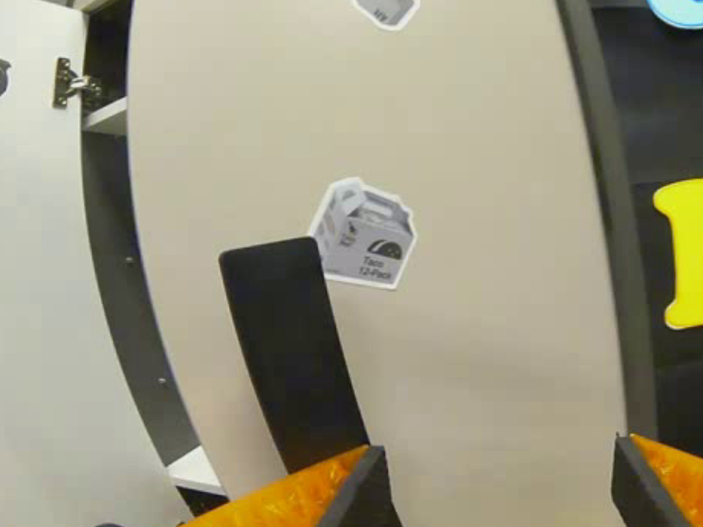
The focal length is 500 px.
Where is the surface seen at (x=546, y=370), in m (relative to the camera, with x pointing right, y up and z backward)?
(0.116, -0.077, -0.278)

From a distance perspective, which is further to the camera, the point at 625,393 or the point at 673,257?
the point at 673,257

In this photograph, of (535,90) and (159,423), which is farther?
(159,423)

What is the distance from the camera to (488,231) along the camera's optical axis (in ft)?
0.904

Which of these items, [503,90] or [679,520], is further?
[503,90]

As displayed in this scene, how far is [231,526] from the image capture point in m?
0.105

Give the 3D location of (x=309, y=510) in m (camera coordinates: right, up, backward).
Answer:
(-0.015, -0.073, -0.115)

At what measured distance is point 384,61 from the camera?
0.905 ft

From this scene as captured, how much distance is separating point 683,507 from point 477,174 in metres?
0.229

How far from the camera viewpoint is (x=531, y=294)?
275 mm

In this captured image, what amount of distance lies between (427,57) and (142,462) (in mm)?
520

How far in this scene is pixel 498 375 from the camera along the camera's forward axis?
284mm

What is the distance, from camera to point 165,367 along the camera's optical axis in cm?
56.2

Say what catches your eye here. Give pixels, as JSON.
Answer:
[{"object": "black handle", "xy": [292, 349]}]

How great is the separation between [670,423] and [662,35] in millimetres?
921

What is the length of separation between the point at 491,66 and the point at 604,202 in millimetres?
117

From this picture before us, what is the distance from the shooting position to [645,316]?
257 mm

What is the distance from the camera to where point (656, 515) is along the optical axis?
0.286 feet
